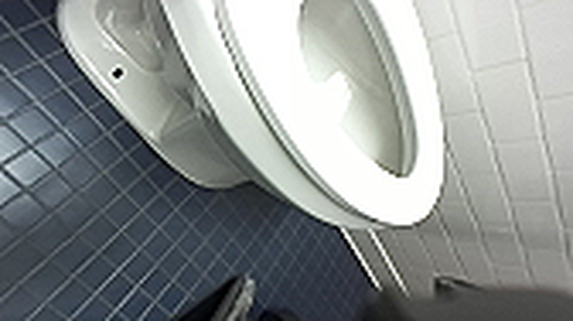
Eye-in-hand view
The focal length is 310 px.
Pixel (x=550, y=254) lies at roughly 69.3 centimeters from the camera.
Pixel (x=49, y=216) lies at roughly 51.8 centimeters from the camera.
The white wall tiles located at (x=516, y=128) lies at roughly 57.9 centimeters from the camera.
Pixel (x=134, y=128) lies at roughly 60.9 centimeters from the camera.
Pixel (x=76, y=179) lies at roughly 54.8 centimeters from the camera.
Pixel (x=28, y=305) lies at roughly 49.0 centimeters from the camera.
